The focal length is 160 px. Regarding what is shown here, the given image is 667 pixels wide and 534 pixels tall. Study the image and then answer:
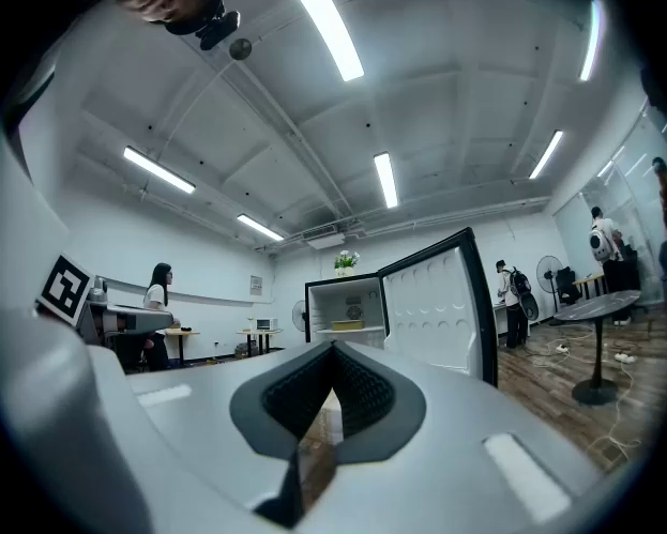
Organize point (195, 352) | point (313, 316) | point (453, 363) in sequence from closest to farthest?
point (453, 363) < point (313, 316) < point (195, 352)

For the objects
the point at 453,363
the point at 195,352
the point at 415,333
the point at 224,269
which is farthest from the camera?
the point at 224,269

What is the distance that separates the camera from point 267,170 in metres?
2.573

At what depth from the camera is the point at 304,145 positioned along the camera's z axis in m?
2.067

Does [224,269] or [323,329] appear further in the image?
[224,269]

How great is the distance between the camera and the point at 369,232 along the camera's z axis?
3660 mm

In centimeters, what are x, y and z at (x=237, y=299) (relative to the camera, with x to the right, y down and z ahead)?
(-253.5, 84.7, 385.9)

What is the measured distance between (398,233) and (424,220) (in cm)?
70.3

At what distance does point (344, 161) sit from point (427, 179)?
1.992 metres

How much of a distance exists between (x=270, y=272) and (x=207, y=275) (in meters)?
2.037

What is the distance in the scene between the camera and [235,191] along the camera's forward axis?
2.789 m

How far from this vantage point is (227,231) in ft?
11.614

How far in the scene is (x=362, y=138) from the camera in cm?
223.6

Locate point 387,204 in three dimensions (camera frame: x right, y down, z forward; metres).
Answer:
(0.943, -1.098, 2.669)

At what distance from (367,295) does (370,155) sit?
9.130ft

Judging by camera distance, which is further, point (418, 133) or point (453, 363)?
point (418, 133)

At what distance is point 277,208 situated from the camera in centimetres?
358.9

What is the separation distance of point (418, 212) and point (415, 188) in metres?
0.584

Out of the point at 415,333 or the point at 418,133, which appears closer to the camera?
the point at 415,333

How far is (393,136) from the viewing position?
218.5 cm

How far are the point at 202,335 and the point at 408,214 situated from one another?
545.8cm

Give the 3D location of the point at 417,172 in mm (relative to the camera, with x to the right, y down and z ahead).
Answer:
(1782, -2017, 2939)

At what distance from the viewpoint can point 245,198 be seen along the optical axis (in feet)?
9.958
